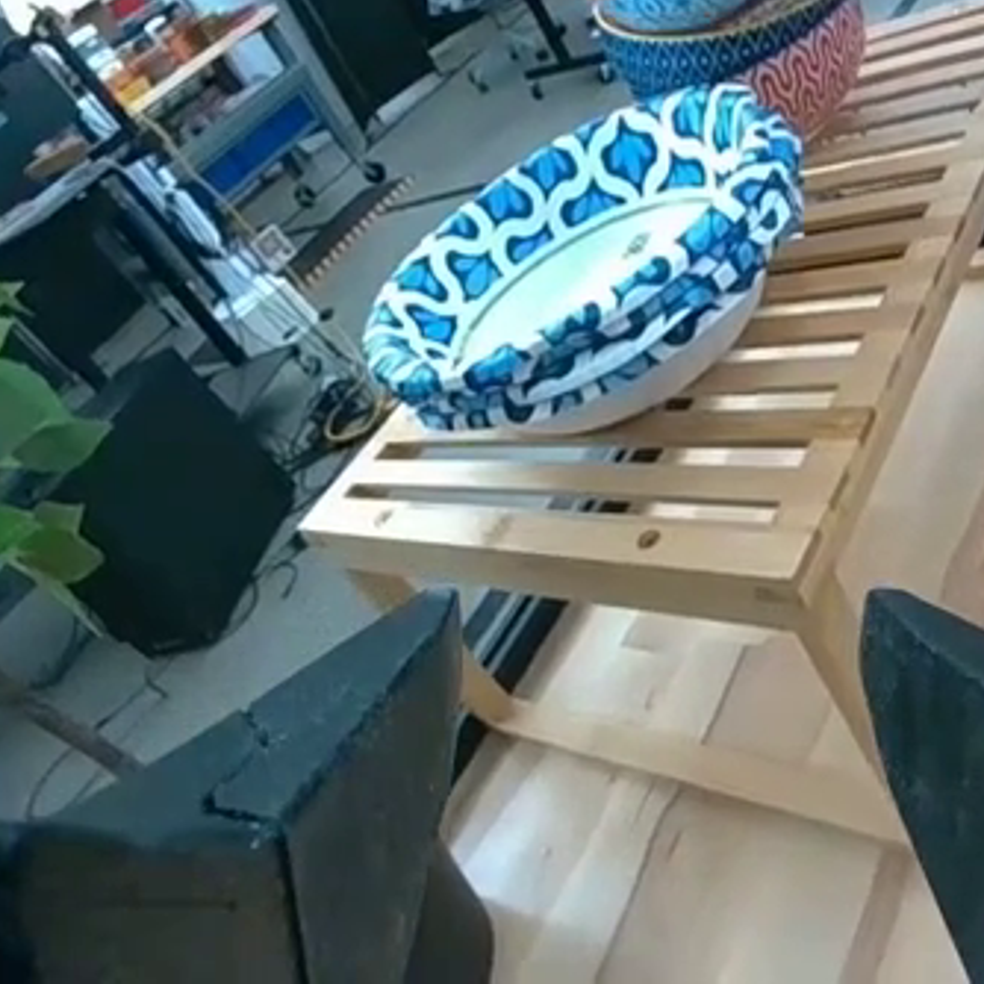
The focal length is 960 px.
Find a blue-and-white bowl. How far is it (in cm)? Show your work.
Location: (505, 349)
Edge pixels: (397, 392), (800, 148)
Span in pixels = √((800 − 397)² + (392 − 148)²) = 471 px
Real span ≈ 16.5 cm
Depth = focal length × real span ÷ span in pixels = 960 × 16.5 ÷ 471 = 33.6 cm
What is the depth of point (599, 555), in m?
0.315
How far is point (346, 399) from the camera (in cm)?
321.6
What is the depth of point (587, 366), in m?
0.304
